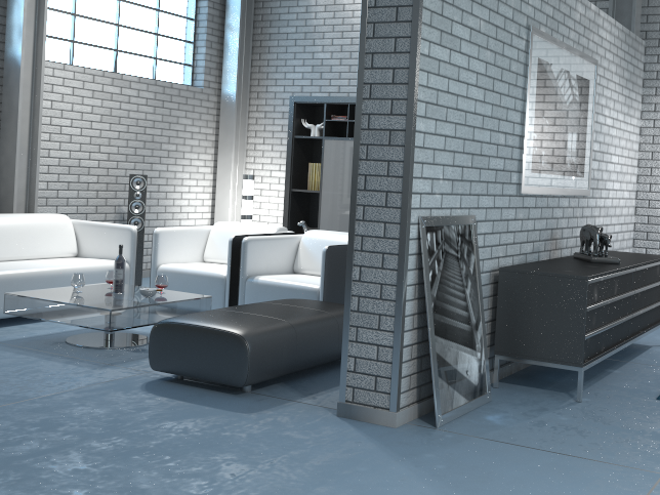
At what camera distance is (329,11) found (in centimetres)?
960

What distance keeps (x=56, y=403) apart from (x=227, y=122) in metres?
5.90

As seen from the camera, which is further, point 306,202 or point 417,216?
point 306,202

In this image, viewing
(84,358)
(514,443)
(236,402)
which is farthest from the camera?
(84,358)

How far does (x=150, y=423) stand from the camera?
4.16m

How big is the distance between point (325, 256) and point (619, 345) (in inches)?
80.2

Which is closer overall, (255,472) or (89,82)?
(255,472)

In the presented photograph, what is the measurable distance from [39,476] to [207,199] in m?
6.84

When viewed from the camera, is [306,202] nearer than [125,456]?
No

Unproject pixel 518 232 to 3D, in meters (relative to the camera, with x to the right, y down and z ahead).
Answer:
(1.14, -0.09, 5.44)

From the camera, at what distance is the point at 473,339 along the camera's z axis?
15.4 ft

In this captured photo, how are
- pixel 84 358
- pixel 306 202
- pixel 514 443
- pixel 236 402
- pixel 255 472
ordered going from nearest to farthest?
pixel 255 472 < pixel 514 443 < pixel 236 402 < pixel 84 358 < pixel 306 202

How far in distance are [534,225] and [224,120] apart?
16.7 ft

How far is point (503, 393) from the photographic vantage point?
5.02m

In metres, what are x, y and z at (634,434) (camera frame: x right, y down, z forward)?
(1.45, 0.89, 4.29)

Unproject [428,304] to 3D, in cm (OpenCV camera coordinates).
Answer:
(47, 27, 427)

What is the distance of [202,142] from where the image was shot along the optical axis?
392 inches

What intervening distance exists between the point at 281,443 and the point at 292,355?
3.43 ft

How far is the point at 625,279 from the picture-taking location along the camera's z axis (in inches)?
221

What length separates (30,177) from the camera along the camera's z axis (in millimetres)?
7807

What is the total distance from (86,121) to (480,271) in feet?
16.4

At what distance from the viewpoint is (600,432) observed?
14.1 ft

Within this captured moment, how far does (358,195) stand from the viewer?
4303mm
